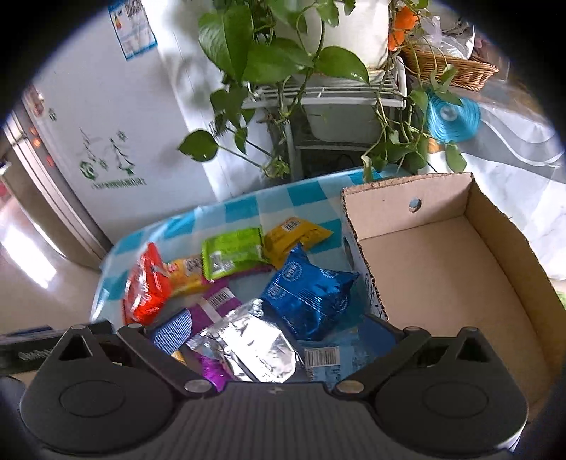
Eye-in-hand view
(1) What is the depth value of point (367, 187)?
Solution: 10.3 inches.
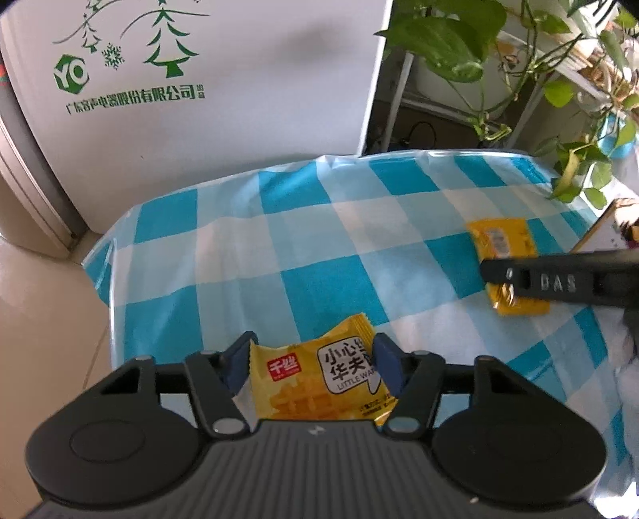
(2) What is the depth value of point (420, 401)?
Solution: 2.7 inches.
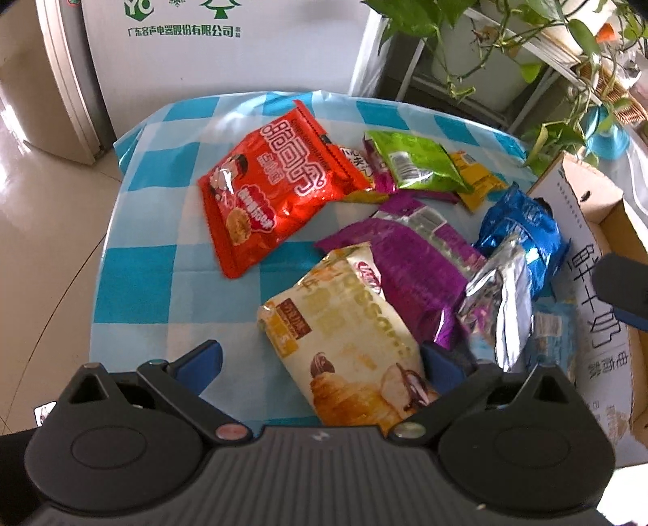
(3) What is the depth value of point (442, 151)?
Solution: 9.6 inches.
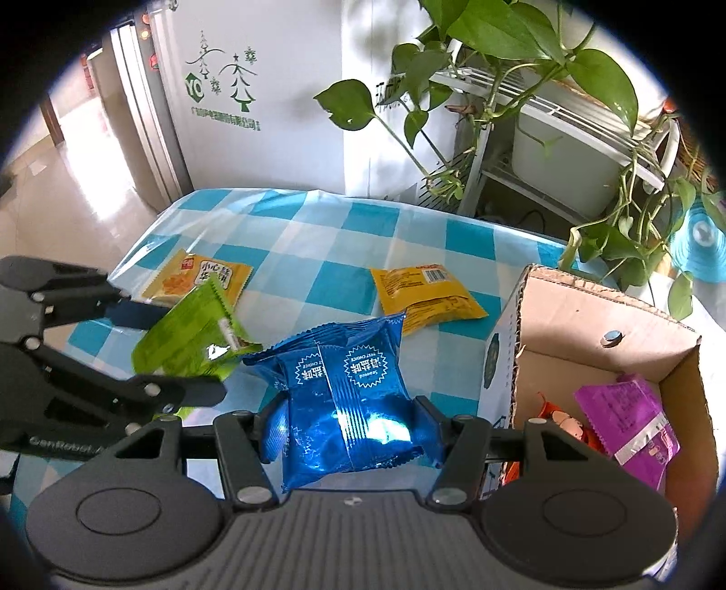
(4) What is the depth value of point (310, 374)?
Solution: 5.1 inches.
